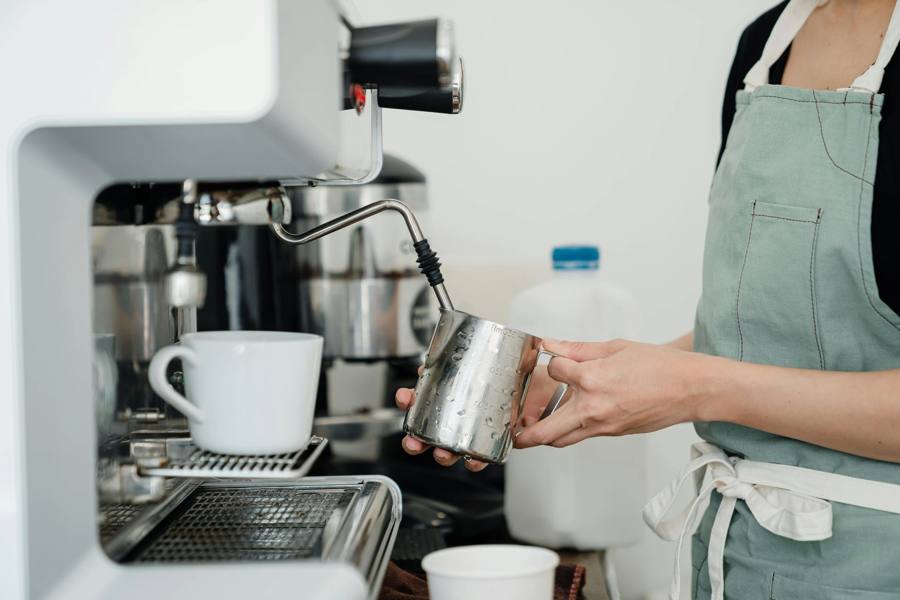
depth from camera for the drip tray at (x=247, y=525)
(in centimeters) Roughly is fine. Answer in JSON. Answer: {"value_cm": 74}
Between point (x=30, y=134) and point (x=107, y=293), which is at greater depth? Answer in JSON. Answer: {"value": "point (x=107, y=293)"}
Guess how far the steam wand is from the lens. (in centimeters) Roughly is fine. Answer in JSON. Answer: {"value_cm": 78}
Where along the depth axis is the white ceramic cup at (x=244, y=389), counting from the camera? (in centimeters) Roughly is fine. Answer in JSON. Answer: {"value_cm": 70}
